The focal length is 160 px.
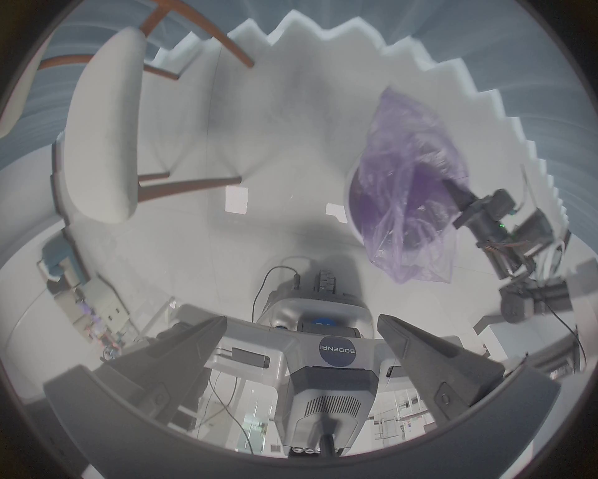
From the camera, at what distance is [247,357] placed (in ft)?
0.97

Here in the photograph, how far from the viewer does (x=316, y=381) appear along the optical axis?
22.3cm

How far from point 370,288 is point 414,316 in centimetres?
41.4

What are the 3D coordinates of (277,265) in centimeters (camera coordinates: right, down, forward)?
(-9.4, 11.2, 70.2)

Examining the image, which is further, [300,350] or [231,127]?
[231,127]

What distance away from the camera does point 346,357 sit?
26.9 centimetres

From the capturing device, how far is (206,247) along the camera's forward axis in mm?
713

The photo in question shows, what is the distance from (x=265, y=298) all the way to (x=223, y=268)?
0.868 feet

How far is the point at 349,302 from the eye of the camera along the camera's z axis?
1.642 feet

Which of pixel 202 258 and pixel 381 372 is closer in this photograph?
pixel 381 372

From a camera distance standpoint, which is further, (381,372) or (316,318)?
(316,318)

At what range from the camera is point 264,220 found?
619 millimetres

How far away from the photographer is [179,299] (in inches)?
37.34

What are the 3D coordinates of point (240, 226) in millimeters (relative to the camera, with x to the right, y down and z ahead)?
(-240, -56, 642)

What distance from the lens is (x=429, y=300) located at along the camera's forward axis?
70.6 cm

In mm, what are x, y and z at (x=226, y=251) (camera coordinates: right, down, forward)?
(-334, 55, 708)

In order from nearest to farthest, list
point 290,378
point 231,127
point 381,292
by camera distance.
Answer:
point 290,378
point 231,127
point 381,292

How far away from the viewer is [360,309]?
1.602ft

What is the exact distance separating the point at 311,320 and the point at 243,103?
76.6 cm

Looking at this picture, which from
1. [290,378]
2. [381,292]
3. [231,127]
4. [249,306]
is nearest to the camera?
[290,378]

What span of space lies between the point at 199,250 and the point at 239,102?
2.209 ft

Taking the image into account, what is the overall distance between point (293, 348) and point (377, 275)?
0.52m

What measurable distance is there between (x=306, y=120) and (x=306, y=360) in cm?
63.7
